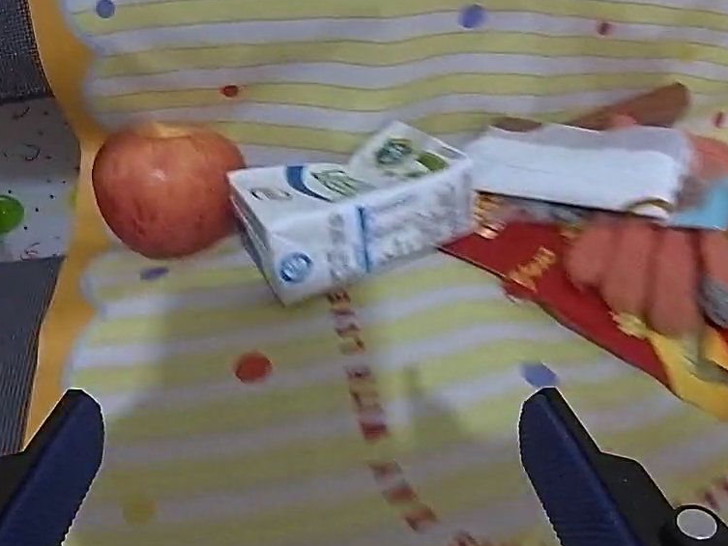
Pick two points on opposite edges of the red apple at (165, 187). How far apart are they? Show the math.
Actual size ≈ 6.6 cm
Opposite edges: (161, 258), (170, 128)
Size in pixels = sqrt((170 - 161)^2 + (258 - 128)^2) = 130 px
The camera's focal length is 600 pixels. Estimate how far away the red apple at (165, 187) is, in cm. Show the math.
Depth = focal length * actual size / size in pixels = 600 * 6.6 / 130 = 30.5 cm
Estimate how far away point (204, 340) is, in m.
0.258
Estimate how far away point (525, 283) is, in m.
0.259
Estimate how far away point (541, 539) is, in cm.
16.8
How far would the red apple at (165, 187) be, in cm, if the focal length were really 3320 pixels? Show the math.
Depth = focal length * actual size / size in pixels = 3320 * 6.6 / 130 = 168.6 cm
